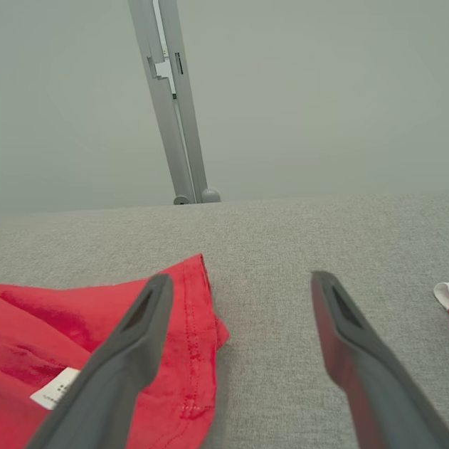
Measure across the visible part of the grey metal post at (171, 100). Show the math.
Real size: about 7.6 cm
Edge pixels: (153, 105), (192, 96)
Size in pixels = sqrt((192 - 153)^2 + (105 - 96)^2) = 40 px
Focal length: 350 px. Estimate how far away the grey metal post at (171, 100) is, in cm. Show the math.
Depth = focal length * real size / size in pixels = 350 * 7.6 / 40 = 66.5 cm
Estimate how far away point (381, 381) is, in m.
0.073
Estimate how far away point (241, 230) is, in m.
0.363
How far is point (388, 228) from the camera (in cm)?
33.6
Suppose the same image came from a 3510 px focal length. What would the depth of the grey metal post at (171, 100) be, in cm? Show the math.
Depth = focal length * real size / size in pixels = 3510 * 7.6 / 40 = 666.9 cm
